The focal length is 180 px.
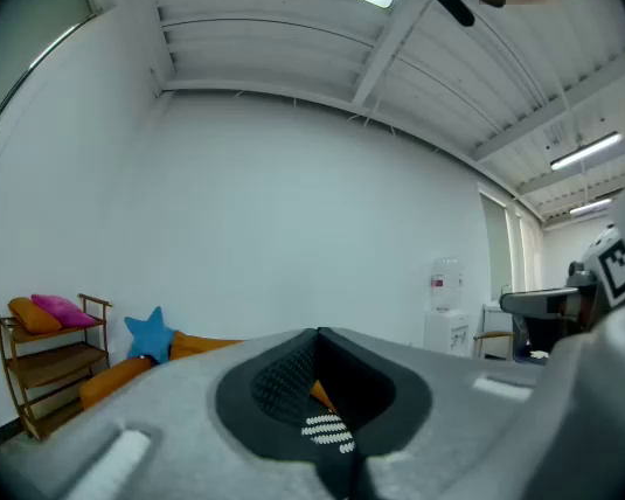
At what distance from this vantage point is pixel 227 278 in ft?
3.60

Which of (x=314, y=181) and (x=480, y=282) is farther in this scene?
(x=480, y=282)

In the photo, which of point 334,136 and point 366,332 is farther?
point 334,136

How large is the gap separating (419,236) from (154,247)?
217.1cm

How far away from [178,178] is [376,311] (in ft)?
6.06

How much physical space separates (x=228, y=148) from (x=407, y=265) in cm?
178.7

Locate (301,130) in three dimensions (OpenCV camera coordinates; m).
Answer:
(-0.102, -1.084, 1.408)

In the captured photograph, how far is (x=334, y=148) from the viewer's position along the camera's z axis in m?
1.45

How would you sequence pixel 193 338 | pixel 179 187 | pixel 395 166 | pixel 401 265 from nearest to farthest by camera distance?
1. pixel 193 338
2. pixel 179 187
3. pixel 401 265
4. pixel 395 166

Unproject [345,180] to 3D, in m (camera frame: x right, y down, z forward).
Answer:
(0.274, -0.588, 1.409)

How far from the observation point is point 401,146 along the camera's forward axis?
165.6 cm

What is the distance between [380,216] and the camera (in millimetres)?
1424

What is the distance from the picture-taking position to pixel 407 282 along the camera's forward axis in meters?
1.38

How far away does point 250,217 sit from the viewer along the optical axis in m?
1.19

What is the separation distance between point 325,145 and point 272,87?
2.440 ft

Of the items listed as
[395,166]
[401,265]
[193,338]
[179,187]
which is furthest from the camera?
[395,166]

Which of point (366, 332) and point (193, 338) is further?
point (366, 332)

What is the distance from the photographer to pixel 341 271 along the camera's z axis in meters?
1.27

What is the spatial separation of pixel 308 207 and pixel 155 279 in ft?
3.98

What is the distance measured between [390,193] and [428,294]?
1.00 meters

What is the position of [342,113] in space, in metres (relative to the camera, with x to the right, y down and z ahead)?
(0.309, -1.432, 1.554)

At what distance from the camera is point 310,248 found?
49.15 inches

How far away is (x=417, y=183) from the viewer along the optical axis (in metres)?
1.60
